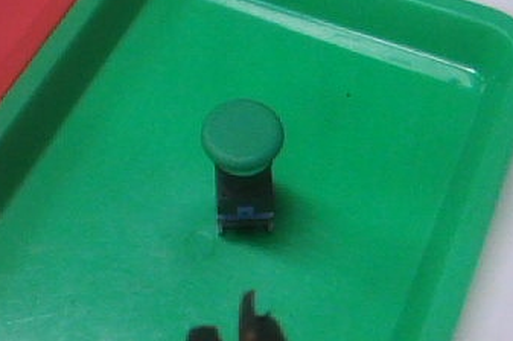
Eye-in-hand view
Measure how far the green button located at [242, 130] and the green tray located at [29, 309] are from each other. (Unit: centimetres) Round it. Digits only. 14
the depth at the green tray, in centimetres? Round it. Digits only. 38
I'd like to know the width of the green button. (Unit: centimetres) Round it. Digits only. 4
